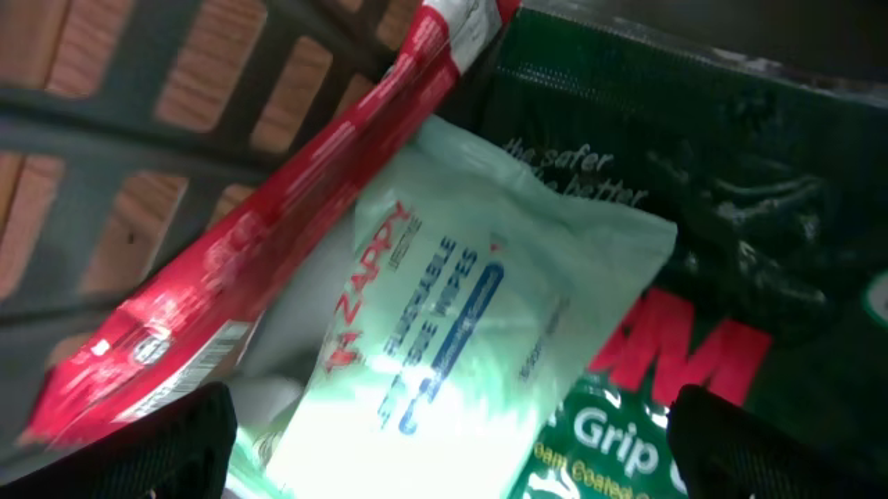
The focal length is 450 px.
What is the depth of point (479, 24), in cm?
11.7
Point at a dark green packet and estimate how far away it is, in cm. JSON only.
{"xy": [698, 136], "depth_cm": 12.1}
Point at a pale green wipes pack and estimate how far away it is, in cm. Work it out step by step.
Pixel: (507, 268)
Opposite edges: (341, 297), (564, 397)
Size in pixels = √((564 - 341)² + (397 - 297)²) = 244 px
Real size ≈ 6.1 cm
Distance from the camera = focal length · real size / size in pixels = 450 · 6.1 / 244 = 11.2 cm
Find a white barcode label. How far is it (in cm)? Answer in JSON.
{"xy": [186, 379], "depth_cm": 10.8}
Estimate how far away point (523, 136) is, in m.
0.131
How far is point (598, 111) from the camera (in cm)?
12.7
